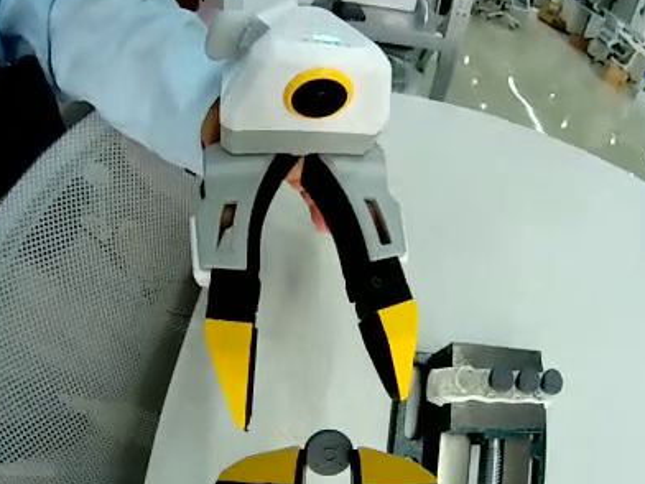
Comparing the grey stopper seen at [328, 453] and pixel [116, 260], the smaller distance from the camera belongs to the grey stopper seen at [328, 453].
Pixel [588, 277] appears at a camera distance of 31.2 cm.
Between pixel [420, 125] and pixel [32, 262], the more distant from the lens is pixel [420, 125].
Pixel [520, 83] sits 234.0 cm from the camera.
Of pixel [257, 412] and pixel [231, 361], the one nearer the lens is pixel [231, 361].
